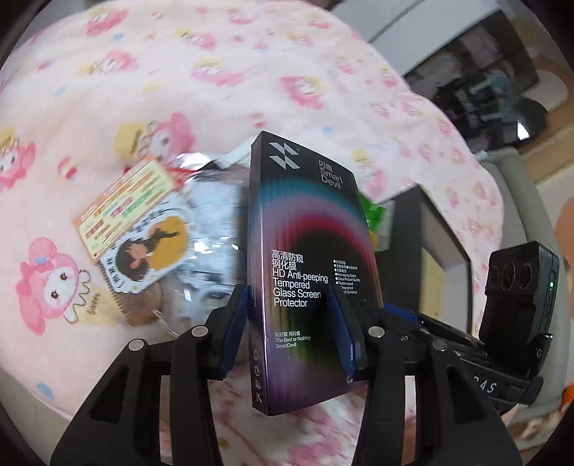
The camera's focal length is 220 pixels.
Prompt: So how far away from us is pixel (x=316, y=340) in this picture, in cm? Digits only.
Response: 10.8

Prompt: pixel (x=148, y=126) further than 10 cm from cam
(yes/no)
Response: Yes

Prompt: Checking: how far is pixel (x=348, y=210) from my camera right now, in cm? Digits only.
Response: 16.2

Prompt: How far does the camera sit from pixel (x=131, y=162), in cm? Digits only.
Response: 18.3

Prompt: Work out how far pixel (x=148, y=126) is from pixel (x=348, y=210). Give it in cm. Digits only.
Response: 22.8

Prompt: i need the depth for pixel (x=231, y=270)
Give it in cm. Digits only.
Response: 17.6

